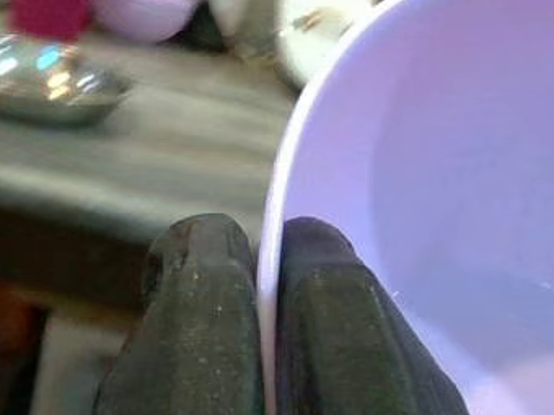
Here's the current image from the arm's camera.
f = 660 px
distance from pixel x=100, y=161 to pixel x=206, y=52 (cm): 50.5
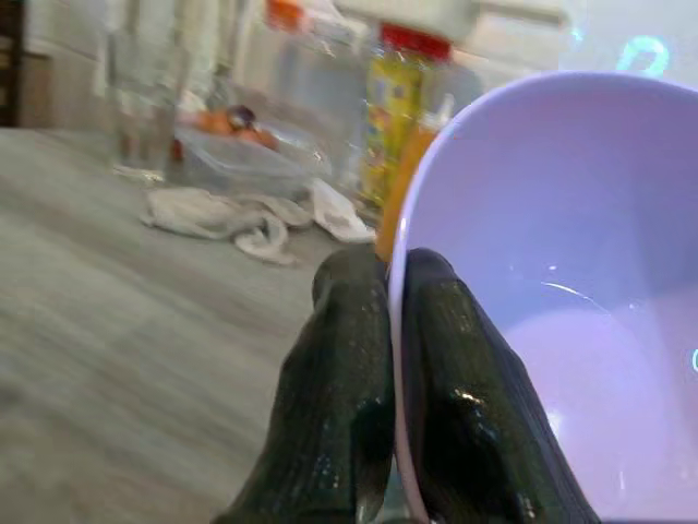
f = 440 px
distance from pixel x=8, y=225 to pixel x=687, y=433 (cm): 43.2
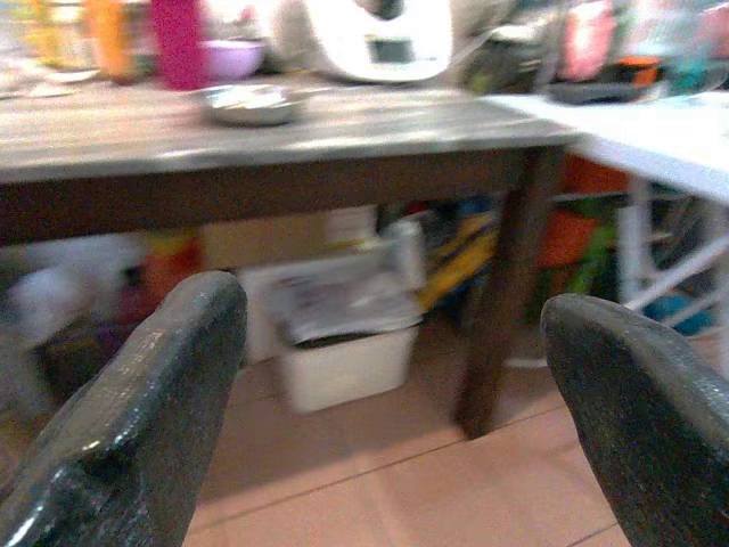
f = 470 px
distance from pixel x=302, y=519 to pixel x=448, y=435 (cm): 36.7
